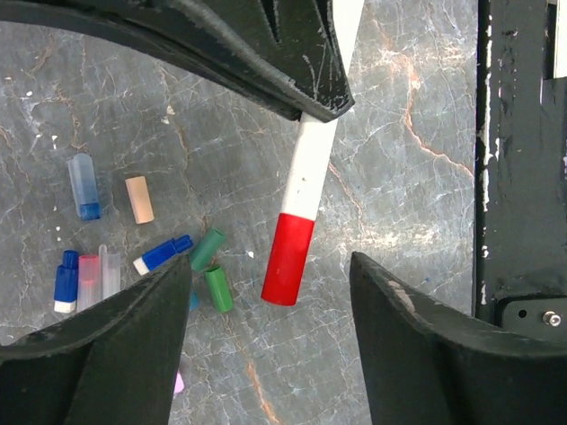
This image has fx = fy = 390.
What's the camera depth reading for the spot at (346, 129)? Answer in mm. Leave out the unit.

265

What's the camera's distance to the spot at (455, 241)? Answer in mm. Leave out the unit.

280

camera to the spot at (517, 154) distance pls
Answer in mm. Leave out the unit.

275

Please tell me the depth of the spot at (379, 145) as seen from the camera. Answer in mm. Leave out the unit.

268

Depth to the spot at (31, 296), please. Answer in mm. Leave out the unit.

263

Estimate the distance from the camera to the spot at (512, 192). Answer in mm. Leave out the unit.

278

